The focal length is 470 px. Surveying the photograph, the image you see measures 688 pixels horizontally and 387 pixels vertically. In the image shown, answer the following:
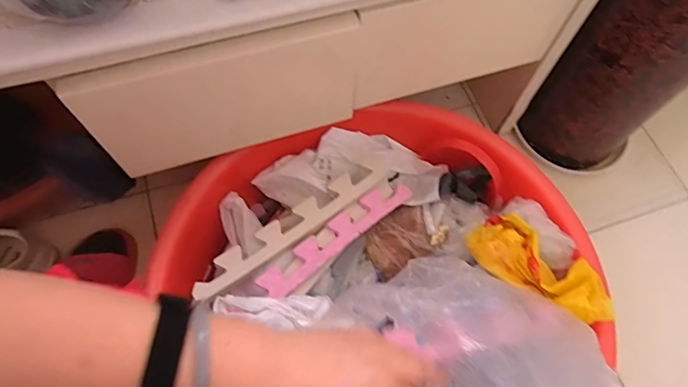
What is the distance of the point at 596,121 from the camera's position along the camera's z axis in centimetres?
70.5

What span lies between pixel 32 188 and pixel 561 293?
2.138 ft

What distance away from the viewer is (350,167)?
0.66 meters

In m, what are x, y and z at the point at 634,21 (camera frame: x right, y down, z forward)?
(0.357, -0.211, 0.561)

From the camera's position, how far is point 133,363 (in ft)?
0.92

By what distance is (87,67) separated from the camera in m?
0.40

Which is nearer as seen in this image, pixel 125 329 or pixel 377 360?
pixel 125 329

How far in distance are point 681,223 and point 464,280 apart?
614mm

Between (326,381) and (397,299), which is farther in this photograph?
(397,299)

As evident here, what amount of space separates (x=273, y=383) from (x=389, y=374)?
3.35 inches

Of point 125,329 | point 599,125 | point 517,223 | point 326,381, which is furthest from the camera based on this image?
point 599,125

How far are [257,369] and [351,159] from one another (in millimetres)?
398

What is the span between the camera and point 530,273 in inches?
21.22

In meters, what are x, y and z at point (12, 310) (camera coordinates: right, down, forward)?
(-0.172, 0.061, 0.248)

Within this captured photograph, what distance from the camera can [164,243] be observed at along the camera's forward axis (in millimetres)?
546

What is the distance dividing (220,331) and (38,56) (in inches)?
10.53

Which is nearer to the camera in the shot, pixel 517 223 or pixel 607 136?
pixel 517 223

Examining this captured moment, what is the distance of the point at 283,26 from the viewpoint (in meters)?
0.43

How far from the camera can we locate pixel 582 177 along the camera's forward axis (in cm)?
81.8

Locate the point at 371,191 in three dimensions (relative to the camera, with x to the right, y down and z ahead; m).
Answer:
(0.036, -0.003, 0.618)

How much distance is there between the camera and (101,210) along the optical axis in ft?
2.49

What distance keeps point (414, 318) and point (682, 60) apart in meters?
0.49

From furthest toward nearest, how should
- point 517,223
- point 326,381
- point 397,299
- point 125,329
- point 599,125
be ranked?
point 599,125 > point 517,223 > point 397,299 > point 326,381 > point 125,329
